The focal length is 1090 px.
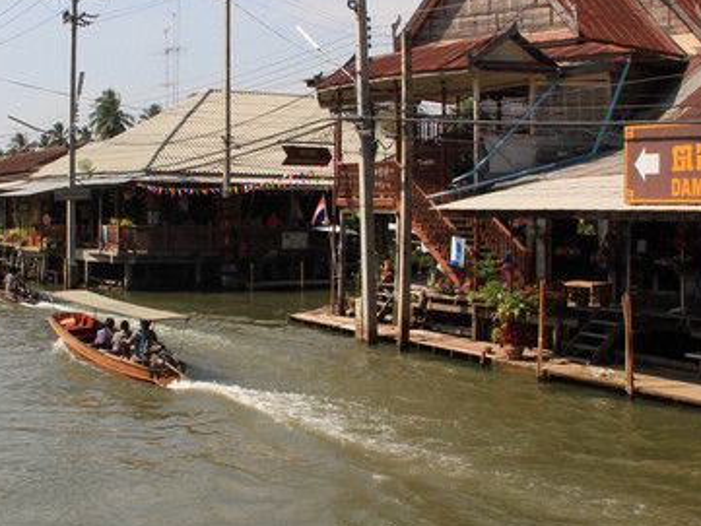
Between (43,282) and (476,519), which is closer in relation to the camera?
(476,519)

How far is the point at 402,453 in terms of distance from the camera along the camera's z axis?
15661 millimetres

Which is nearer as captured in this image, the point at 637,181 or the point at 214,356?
the point at 637,181

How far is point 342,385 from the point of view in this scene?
20699mm

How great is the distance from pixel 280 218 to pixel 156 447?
26331mm

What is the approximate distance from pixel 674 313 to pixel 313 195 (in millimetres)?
24389

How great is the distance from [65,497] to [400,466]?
4.50 m

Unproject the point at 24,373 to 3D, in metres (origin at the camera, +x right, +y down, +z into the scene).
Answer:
(-6.84, 2.34, 22.34)

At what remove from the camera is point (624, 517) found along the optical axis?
13.0 metres

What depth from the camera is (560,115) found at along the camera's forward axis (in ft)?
85.3

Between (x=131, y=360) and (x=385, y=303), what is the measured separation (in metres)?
8.99

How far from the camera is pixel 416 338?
2461cm

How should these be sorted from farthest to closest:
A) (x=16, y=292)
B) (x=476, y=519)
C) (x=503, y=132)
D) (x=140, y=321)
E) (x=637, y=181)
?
(x=16, y=292)
(x=503, y=132)
(x=140, y=321)
(x=637, y=181)
(x=476, y=519)

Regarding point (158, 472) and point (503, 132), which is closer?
point (158, 472)

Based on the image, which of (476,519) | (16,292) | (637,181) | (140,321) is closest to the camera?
(476,519)

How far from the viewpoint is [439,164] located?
26.4 m

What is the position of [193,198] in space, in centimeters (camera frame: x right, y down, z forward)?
(-601, -245, 4130)

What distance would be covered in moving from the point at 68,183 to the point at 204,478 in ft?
98.9

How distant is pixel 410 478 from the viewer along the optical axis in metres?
14.4

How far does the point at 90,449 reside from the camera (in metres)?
15.9

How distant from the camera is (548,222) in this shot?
23410mm

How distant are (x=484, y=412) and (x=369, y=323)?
7422 mm

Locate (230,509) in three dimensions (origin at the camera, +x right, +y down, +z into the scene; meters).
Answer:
(-1.45, 2.95, 13.05)
